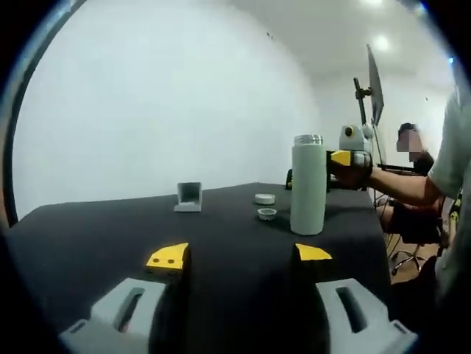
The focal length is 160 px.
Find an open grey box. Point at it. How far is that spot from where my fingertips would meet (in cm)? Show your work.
Where the fingertips would meet: pixel (235, 236), depth ≈ 12.4 cm
Open grey box: pixel (188, 197), depth ≈ 42.5 cm
Ahead = object depth - fingertip depth = 42.5 - 12.4 = 30.1 cm
Right of the fingertips ≈ -13.9 cm
Down from the fingertips ≈ 0.8 cm
Straight-line distance = √(ahead² + right² + down²) = √(30.1² + (-13.9)² + 0.8²) = 33.2 cm
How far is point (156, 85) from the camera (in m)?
0.508
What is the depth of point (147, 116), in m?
0.506
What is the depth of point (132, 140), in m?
0.475
